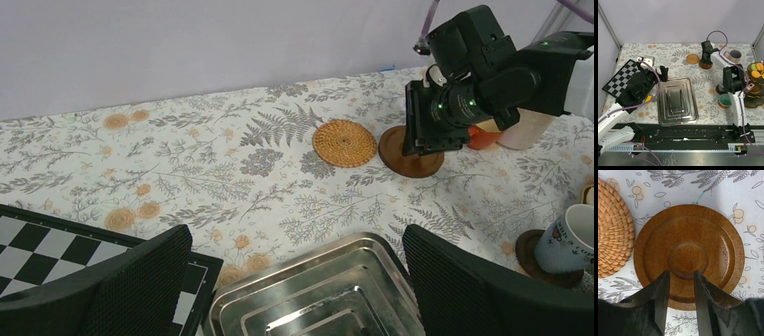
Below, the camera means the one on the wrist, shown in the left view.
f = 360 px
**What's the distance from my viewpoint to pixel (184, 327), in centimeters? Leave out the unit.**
39.3

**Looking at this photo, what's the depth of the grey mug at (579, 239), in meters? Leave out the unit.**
0.404

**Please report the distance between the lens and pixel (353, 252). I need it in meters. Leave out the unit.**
0.481

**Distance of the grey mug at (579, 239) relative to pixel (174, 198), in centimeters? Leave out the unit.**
52.2

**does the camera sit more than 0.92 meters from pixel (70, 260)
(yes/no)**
no

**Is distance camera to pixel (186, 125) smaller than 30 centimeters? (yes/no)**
no

